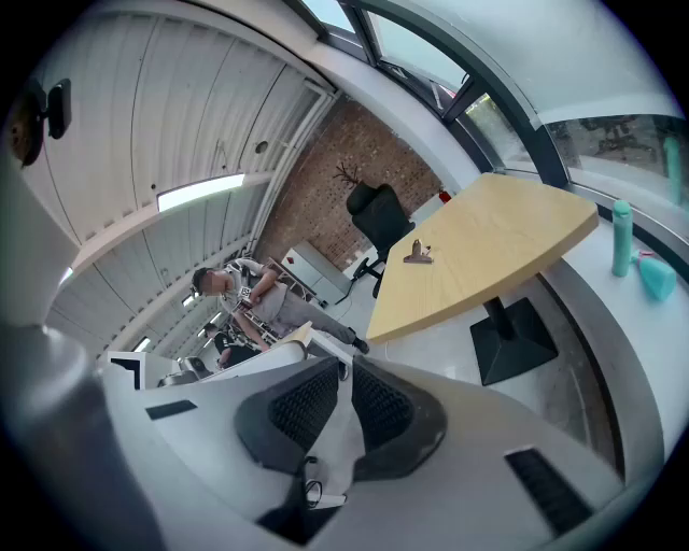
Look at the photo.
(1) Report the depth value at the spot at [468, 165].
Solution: 114 centimeters
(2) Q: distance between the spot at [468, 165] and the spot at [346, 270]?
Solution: 300 centimeters
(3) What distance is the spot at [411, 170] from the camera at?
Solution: 224 centimeters
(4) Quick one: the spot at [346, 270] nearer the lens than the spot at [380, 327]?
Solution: no
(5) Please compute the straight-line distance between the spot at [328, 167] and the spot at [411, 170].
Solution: 143 centimeters
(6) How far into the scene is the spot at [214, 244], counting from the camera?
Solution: 298 centimeters
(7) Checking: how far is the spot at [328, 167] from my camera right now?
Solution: 260 centimeters
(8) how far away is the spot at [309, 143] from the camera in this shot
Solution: 242 centimeters
